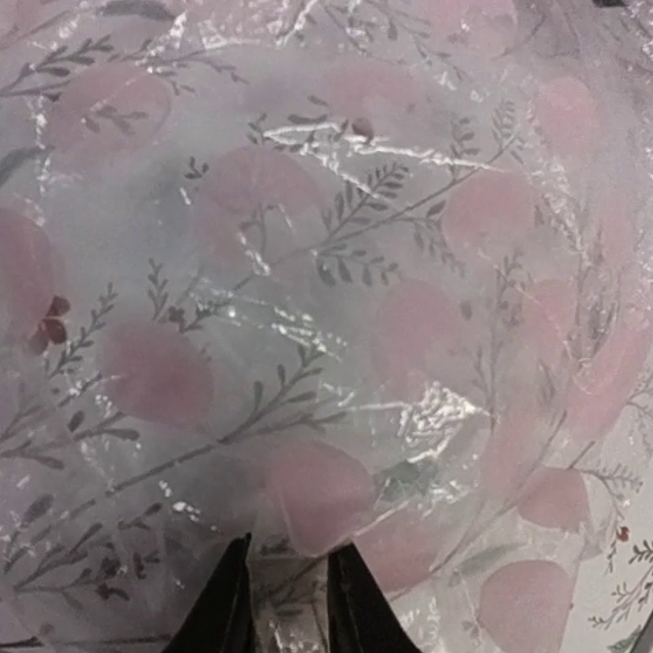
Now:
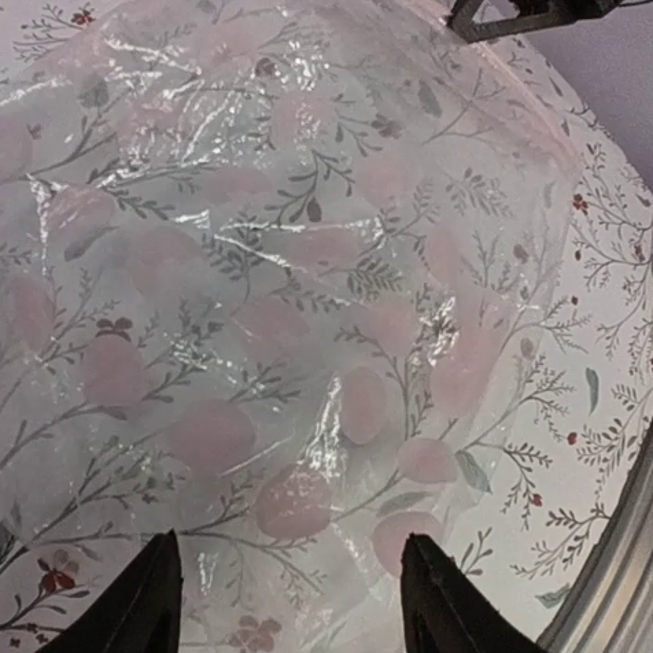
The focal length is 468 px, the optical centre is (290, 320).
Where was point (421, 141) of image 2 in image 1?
[495, 55]
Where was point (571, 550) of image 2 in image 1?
[648, 587]
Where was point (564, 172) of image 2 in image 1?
[643, 117]
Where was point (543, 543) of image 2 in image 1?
[624, 585]
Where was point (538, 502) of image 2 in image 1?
[625, 537]
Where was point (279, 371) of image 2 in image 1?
[312, 381]
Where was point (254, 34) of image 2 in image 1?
out of view
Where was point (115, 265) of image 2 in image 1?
[46, 208]
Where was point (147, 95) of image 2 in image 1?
out of view
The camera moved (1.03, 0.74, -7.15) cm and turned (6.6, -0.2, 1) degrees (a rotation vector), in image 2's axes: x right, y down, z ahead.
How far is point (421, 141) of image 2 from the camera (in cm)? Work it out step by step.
Match in image 1: (495, 55)
Lens distortion: too large to triangulate
Estimated depth ≈ 24.5 cm
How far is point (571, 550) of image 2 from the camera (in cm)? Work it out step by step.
Match in image 1: (648, 587)
Lens distortion: too large to triangulate
Estimated depth ≈ 19.6 cm
